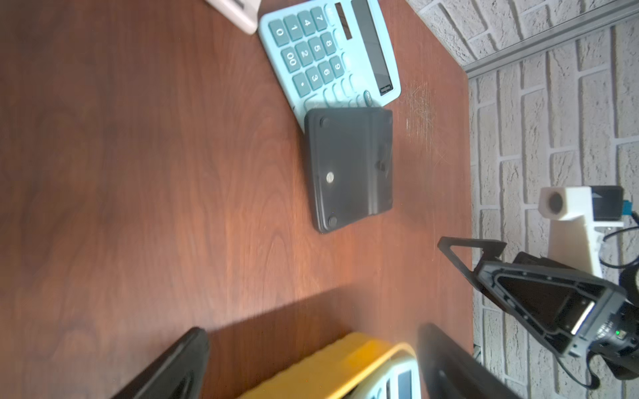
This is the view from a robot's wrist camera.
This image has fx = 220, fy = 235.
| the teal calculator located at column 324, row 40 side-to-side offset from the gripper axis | right 10 millimeters |
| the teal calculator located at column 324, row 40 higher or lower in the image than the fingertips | higher |
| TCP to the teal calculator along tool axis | 204 millimeters |
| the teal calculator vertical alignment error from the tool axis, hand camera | up 125 millimeters |
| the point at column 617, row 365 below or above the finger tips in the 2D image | below |
